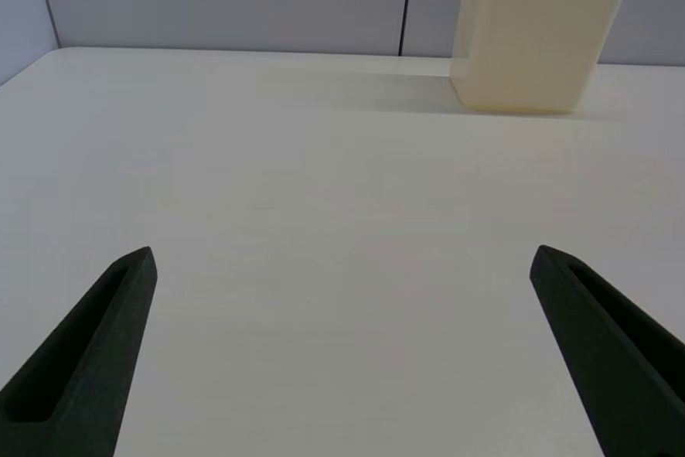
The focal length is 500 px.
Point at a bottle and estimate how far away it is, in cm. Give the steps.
Location: (526, 41)
Edge pixels: (452, 56), (598, 56)
Size in the image = 598 - 452 = 146 px
True size ≈ 12.4 cm
Depth = focal length × true size / size in the image = 500 × 12.4 / 146 = 42.5 cm
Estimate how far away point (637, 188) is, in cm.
36.6
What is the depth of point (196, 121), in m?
0.44
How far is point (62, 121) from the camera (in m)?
0.43
